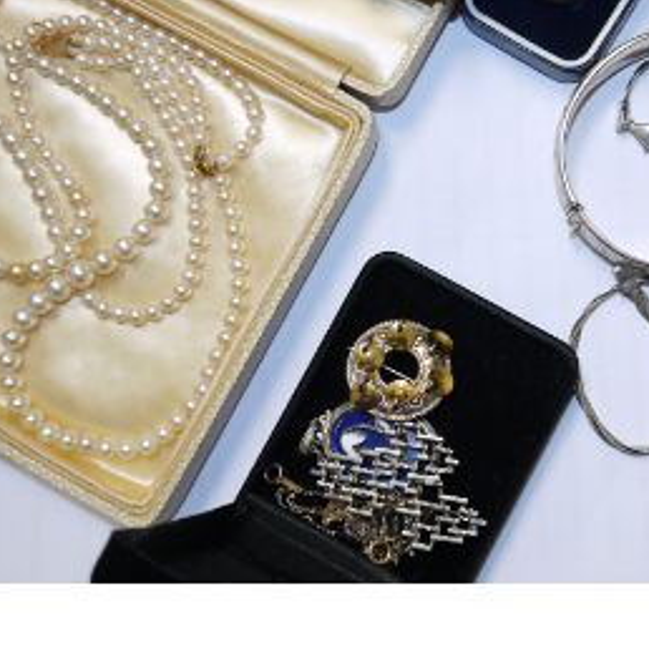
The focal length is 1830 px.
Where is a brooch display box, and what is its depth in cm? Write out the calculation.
Pixel: (466, 421)
Endpoints: (94, 577), (557, 340)
Size in pixels = √((557 − 94)² + (577 − 340)²) = 520 px
True size ≈ 13.0 cm
Distance from the camera = focal length × true size ÷ size in pixels = 1830 × 13.0 ÷ 520 = 45.8 cm
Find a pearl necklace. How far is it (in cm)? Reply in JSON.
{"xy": [69, 202], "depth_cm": 47.5}
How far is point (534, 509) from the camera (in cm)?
46.5
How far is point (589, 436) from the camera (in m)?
0.466
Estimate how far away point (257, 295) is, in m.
0.464
